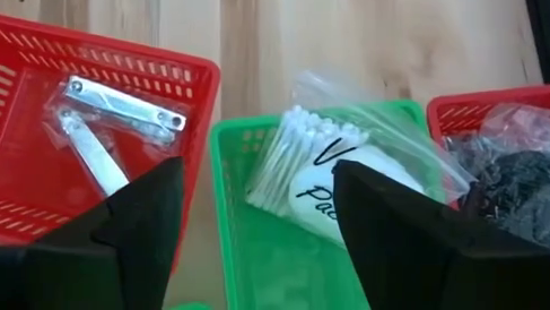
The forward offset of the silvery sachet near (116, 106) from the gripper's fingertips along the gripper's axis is 12.7 cm.
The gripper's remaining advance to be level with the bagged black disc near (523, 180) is 7.6 cm.
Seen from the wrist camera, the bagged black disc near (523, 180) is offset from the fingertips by 15.3 cm right.
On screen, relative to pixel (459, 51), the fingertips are lower.
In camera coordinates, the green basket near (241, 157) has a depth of 21.6 cm.
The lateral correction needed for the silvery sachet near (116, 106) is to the left.
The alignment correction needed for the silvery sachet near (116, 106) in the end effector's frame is 8.1 cm left and 2.7 cm down.
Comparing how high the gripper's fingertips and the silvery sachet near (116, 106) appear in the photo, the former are lower.
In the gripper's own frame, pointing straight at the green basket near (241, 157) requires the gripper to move down.
